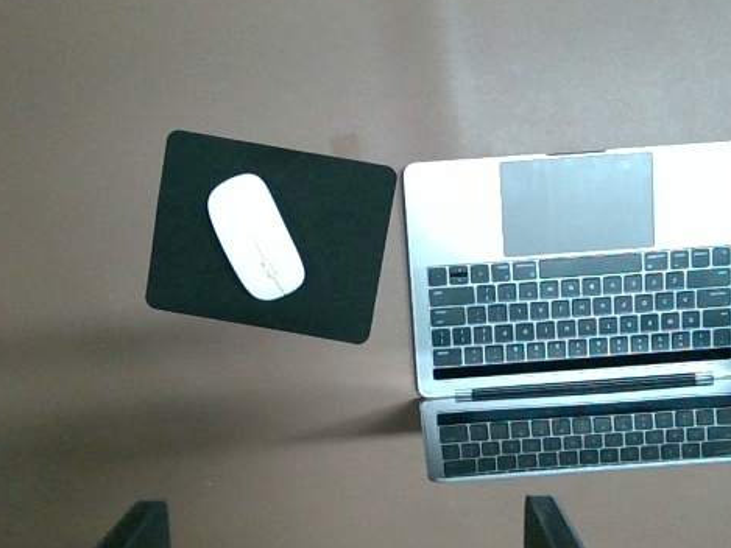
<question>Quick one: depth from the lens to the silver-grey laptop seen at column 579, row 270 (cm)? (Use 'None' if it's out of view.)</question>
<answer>about 52.8 cm</answer>
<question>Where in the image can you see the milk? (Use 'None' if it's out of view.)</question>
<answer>None</answer>
